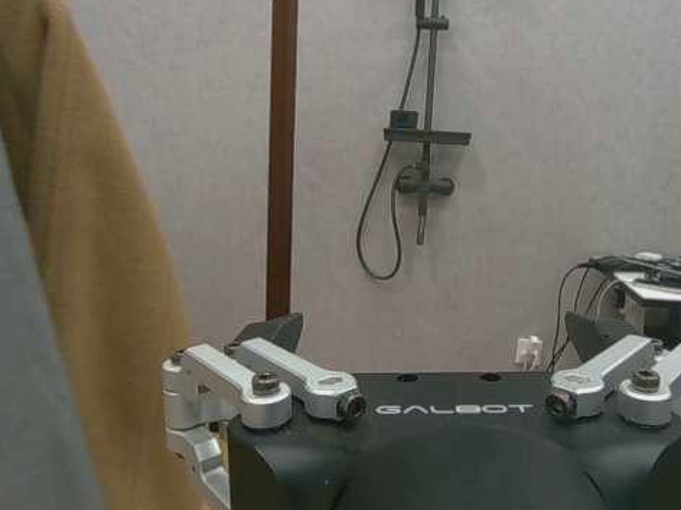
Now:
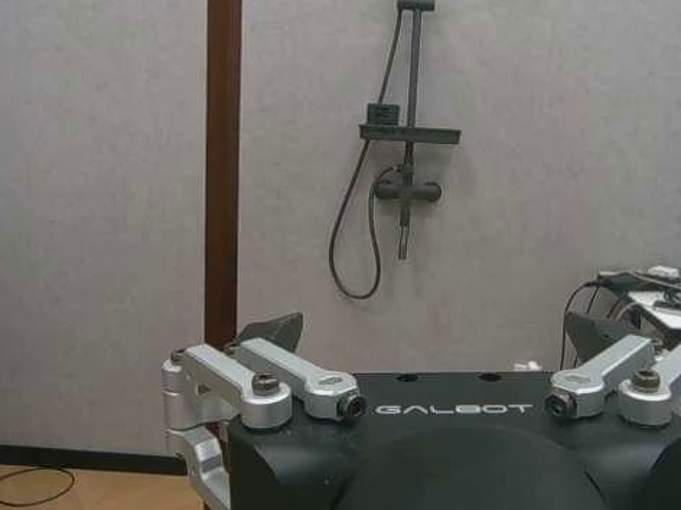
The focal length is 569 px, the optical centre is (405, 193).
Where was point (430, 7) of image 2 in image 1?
[445, 27]
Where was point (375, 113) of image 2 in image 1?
[397, 118]
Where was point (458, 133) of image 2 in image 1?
[468, 135]
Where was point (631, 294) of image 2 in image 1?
[616, 273]
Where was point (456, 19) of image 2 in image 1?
[467, 36]
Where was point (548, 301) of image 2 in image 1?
[548, 283]
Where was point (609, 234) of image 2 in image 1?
[602, 224]
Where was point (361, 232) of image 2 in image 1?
[384, 221]
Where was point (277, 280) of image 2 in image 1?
[311, 263]
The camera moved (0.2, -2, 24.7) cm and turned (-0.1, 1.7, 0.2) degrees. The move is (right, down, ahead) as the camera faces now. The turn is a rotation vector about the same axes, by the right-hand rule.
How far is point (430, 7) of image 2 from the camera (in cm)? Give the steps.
In image 1: (445, 27)
Lens distortion: small
With the camera's turn undone = (445, 27) rotated by (0.1, -1.7, -0.2) degrees = (428, 26)
Shift in y = 26 - 7 = 19 px
Pixels from centre = 26 - 193 = -167 px
Depth = (focal length × move down - pixels from centre × move ahead) / shift = (569 × (-2) - (-167) × 24.7) / 19 = (-1138 - (-4124.9)) / 19 = 2986.9 / 19 = 157.2 cm
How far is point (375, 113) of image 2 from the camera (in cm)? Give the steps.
In image 1: (397, 118)
Lens distortion: small
With the camera's turn undone = (397, 118) rotated by (0.1, -1.7, -0.2) degrees = (380, 117)
Shift in x = 380 - 375 = 5 px, too small to triangulate
Estimated depth ≈ 151.6 cm
